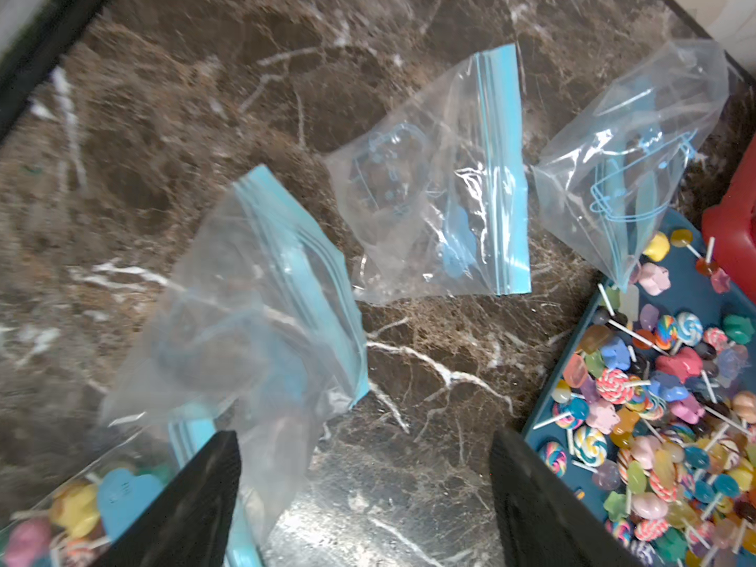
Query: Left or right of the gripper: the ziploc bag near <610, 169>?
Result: right
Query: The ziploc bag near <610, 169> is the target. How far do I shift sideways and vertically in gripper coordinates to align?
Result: 143 mm to the right / 37 mm up
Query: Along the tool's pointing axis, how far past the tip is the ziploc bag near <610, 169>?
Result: around 139 mm
